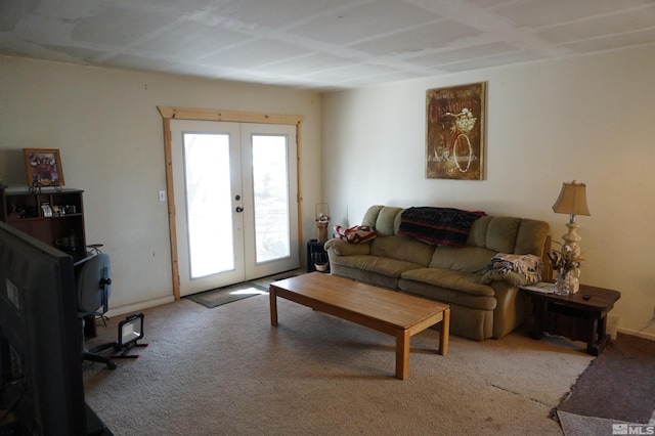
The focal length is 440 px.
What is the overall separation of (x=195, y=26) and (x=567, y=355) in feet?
11.8

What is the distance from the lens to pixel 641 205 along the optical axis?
11.8 ft

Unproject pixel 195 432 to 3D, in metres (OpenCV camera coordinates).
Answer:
(-0.75, 1.23, 2.52)

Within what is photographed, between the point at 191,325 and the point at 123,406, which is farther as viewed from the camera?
the point at 191,325

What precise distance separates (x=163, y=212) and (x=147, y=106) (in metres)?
1.09

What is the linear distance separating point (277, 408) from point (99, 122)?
3.12 metres

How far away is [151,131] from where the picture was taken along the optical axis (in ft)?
14.8

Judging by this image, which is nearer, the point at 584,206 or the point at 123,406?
the point at 123,406

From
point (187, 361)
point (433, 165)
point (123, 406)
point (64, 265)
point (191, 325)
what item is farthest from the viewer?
point (433, 165)

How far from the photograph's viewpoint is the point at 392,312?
329cm

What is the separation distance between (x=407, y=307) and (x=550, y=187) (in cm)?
189

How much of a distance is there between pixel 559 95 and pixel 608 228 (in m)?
1.25

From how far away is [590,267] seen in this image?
3.93 meters

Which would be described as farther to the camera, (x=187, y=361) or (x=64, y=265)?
(x=187, y=361)

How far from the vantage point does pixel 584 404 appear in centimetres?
273

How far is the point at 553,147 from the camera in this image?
4059mm

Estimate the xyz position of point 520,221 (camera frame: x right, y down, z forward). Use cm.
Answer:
(181, 3, 413)

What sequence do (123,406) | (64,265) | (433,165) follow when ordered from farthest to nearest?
1. (433,165)
2. (123,406)
3. (64,265)

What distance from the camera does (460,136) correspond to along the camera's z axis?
4656mm

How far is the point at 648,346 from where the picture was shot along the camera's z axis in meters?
3.55

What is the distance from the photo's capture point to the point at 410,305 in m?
3.45

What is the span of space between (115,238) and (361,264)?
2.48 m

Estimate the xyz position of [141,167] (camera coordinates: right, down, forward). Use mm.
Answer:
(-1885, -514, 4473)
